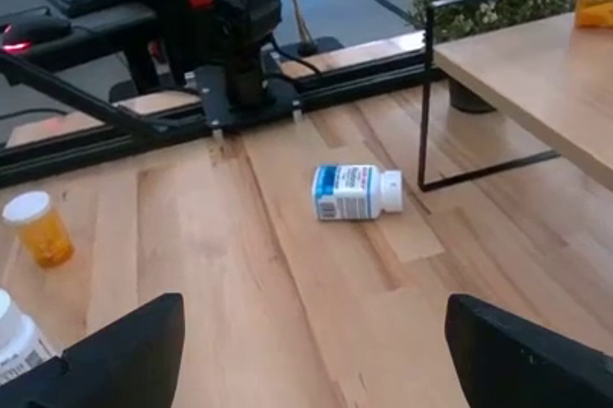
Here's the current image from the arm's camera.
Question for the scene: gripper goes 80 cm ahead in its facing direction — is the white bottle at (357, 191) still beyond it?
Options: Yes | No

No

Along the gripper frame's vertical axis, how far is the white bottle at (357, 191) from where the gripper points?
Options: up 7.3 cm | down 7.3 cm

down 7.3 cm

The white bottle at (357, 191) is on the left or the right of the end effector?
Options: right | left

right

